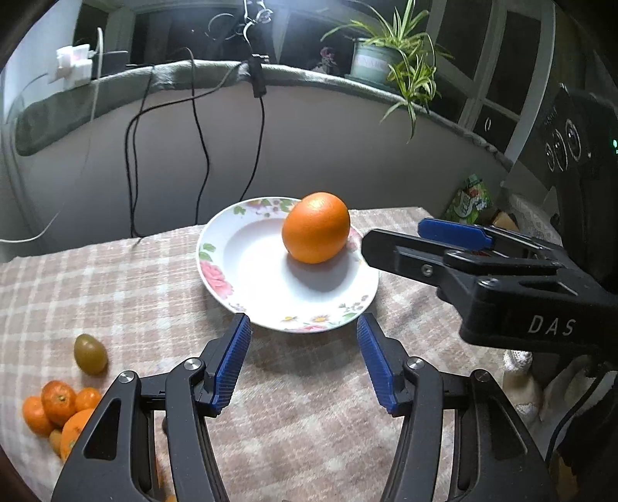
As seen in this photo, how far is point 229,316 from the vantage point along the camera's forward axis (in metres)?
0.20

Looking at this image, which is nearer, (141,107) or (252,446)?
(252,446)

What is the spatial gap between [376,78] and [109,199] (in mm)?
567

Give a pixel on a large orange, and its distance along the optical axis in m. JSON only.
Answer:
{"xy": [315, 227], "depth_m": 0.216}

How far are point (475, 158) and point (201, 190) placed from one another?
0.80 m

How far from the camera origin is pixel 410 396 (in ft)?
0.20

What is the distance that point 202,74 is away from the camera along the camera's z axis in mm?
236

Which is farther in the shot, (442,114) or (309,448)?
(442,114)

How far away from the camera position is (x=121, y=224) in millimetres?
336

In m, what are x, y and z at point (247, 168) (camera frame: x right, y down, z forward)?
(-0.099, -0.154, 0.385)

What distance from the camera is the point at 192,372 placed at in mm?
70

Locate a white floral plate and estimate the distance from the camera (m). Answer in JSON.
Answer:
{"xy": [246, 270], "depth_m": 0.229}

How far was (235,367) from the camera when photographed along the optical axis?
0.292ft

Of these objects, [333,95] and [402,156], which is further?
[402,156]

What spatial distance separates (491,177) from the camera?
2.287 ft

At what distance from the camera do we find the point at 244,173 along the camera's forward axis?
38.9cm

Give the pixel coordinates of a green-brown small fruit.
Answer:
[90,354]

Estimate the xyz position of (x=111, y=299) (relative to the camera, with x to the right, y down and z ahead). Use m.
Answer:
(-0.188, 0.042, 0.173)

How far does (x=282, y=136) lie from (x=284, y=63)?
78.2cm

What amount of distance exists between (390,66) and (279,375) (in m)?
0.45
